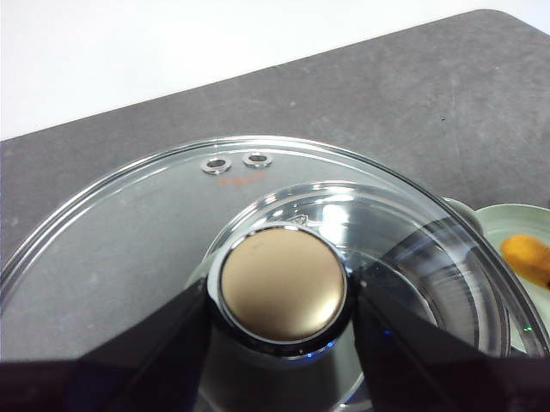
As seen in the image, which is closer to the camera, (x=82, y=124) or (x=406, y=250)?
(x=406, y=250)

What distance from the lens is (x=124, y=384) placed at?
2.72 inches

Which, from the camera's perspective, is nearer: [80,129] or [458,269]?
[458,269]

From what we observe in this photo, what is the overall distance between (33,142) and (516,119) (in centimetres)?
81.3

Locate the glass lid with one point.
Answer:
[130, 249]

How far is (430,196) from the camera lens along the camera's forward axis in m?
0.182

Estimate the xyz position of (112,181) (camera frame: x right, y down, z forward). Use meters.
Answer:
(-0.078, -0.012, 0.181)

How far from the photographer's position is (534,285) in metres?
0.440

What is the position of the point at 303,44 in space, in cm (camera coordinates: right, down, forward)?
(4.5, -32.8, 78.9)

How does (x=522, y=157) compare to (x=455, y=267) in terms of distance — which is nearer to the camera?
(x=455, y=267)

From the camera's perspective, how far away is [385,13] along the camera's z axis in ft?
2.698

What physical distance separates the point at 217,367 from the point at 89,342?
0.085m

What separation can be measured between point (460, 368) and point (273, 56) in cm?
78.8

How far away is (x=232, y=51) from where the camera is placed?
0.735 metres

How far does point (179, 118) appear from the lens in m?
0.697

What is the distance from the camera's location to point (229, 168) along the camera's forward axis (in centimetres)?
19.1

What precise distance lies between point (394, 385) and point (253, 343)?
0.114ft

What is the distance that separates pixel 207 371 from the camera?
11.5cm
